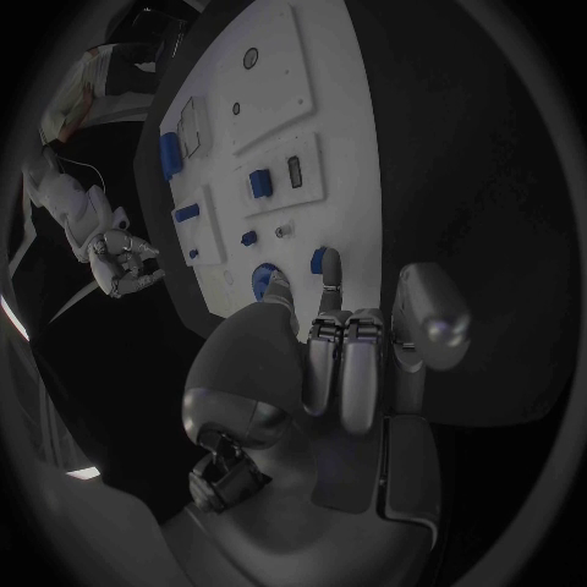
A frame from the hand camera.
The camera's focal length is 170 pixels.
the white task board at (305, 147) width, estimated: 5 cm
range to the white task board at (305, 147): 13 cm
